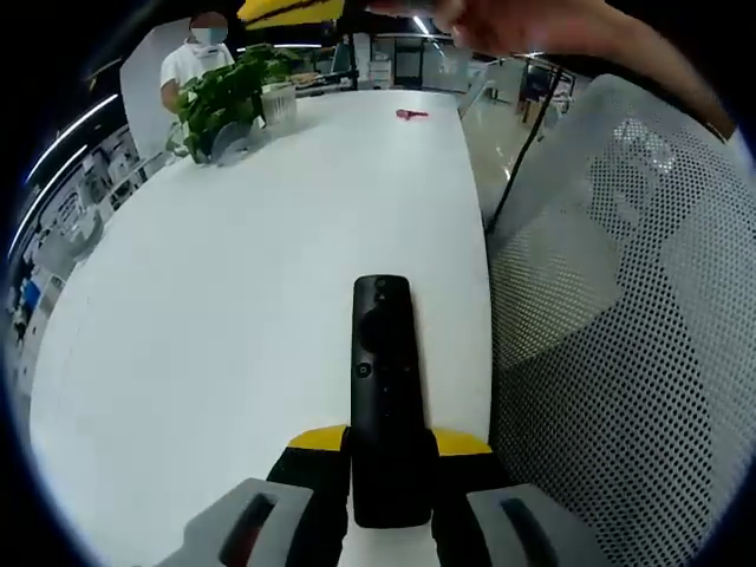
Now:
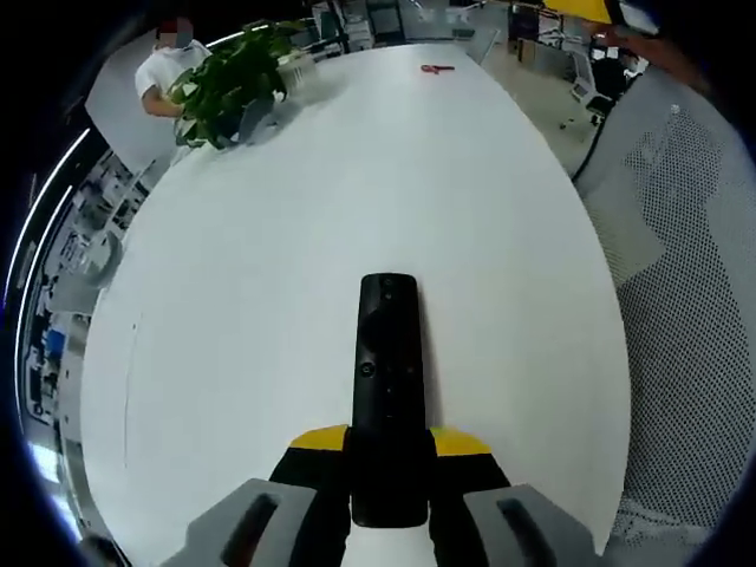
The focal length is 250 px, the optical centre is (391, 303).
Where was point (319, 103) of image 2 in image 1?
[294, 134]
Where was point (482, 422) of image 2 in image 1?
[268, 459]
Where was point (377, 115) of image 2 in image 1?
[322, 154]
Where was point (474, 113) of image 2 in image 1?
[412, 157]
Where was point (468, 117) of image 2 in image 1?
[403, 161]
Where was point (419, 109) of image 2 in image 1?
[362, 151]
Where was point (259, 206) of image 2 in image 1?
[195, 225]
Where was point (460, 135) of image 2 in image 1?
[380, 177]
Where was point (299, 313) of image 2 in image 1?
[178, 322]
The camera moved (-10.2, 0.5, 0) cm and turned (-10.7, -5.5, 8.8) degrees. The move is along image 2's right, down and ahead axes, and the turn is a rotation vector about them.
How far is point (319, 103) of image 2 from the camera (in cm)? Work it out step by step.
Match in image 1: (294, 134)
Lens distortion: too large to triangulate
Estimated depth ~ 39.8 cm
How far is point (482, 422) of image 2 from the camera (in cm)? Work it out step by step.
Match in image 1: (268, 459)
Lens distortion: too large to triangulate
Estimated depth ~ 13.3 cm
